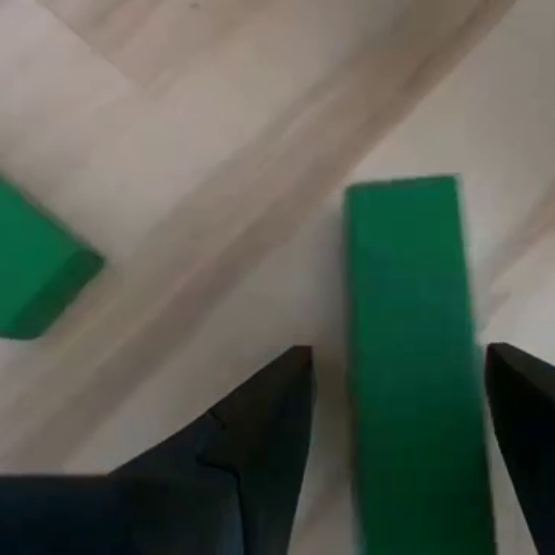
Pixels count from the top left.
1. Which way should you move, and how far in each direction, so you point directly at the long green bar seen at x=423, y=480, in cm? Tell me briefly.
Slide 0.3 cm to the right and 0.8 cm down.
2. Please tell me the depth of the long green bar seen at x=423, y=480 as seen from the camera. (in cm) Tell me briefly.
8.7 cm, roughly.
